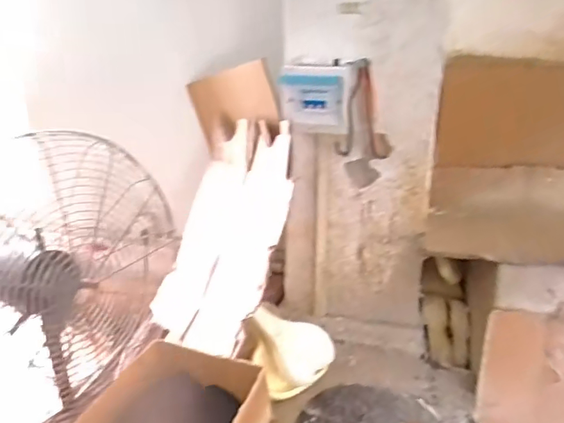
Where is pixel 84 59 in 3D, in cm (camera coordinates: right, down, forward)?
(-83.2, -64.0, 199.4)

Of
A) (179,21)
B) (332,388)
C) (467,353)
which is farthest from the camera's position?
(179,21)

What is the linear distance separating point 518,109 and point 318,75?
0.695 m

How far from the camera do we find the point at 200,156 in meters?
1.996

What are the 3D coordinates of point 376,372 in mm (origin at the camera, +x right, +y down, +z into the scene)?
(235, 399, 1186)

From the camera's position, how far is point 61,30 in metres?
1.962

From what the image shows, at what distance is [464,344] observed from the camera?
3.913 feet

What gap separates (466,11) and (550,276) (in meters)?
0.744

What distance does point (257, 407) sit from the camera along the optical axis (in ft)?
2.946

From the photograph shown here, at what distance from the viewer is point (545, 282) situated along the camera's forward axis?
1.020 metres

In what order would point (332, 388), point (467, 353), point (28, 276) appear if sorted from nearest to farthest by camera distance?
1. point (28, 276)
2. point (332, 388)
3. point (467, 353)

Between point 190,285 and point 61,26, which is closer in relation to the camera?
point 190,285

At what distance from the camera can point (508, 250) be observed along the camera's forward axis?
1090mm

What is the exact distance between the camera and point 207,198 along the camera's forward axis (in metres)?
1.351

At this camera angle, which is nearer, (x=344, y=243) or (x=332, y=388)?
(x=332, y=388)

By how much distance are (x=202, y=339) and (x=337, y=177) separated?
0.510 meters

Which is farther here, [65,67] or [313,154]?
[65,67]

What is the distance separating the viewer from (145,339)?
1304 millimetres

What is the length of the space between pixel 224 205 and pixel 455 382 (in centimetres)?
70.3

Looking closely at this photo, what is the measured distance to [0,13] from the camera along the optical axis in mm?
1912

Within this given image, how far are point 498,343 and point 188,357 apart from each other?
0.661m

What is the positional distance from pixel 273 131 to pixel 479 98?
0.621 meters

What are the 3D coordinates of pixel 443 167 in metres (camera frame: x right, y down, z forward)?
(0.494, -0.135, 1.465)
